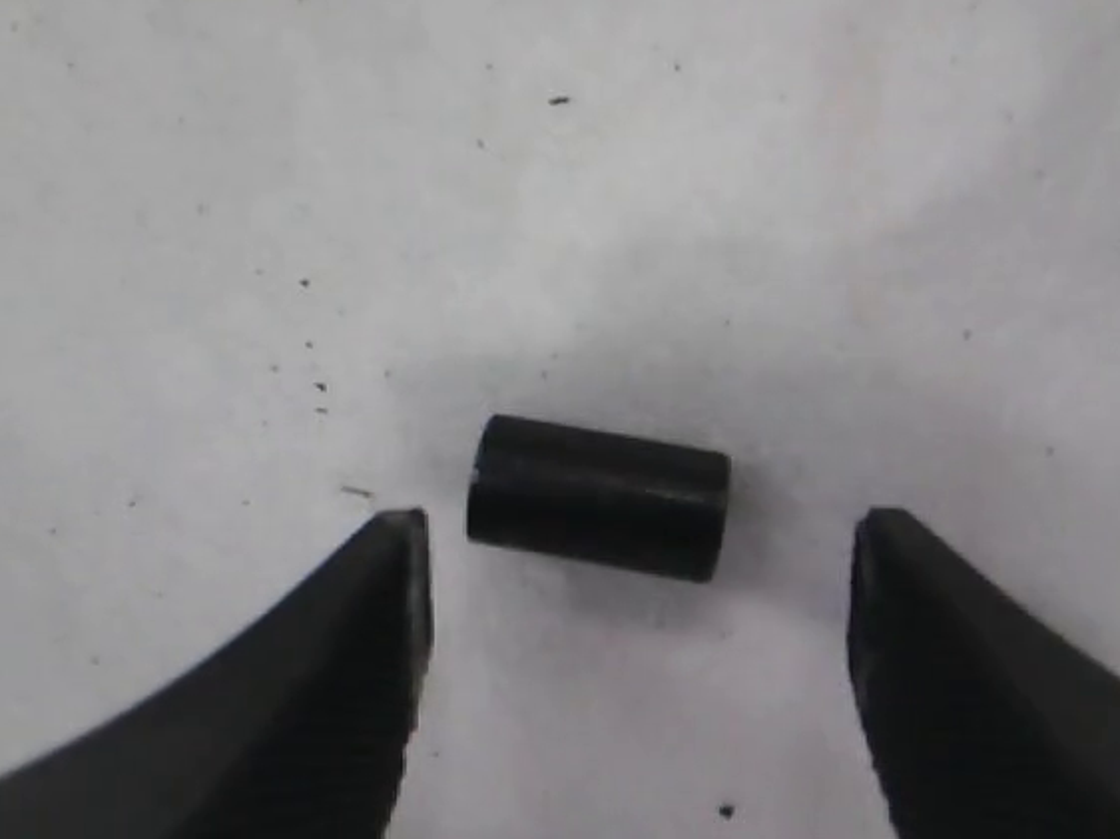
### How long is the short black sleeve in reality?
Approximately 3.5 cm.

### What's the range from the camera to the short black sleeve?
Approximately 13.3 cm.

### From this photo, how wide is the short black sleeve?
Approximately 1.8 cm.

